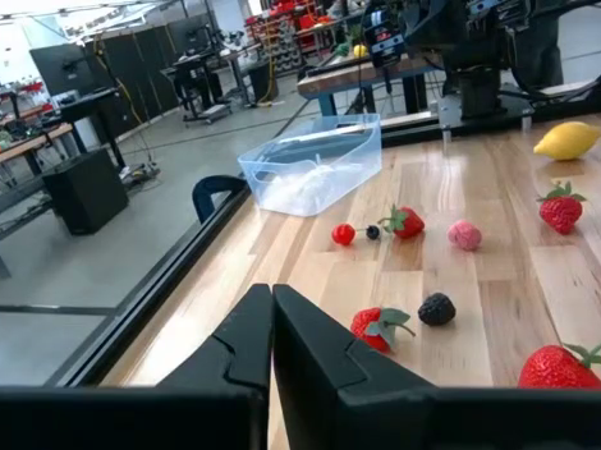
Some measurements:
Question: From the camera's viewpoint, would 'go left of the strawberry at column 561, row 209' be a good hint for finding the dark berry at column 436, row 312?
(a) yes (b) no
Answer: (a)

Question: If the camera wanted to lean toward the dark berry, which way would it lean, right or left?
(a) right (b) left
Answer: (a)

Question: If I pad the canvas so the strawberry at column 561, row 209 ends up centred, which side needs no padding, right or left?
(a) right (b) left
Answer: (b)

